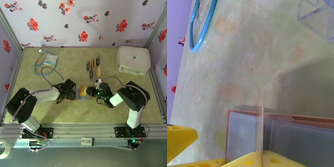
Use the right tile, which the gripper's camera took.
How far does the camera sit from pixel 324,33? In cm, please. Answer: 11.7 cm
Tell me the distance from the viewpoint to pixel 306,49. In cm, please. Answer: 12.8 cm
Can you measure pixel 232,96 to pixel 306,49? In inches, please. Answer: 4.6 in
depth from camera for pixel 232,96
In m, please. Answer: 0.220 m
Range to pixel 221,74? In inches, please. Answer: 10.5 in
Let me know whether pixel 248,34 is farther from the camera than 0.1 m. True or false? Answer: True
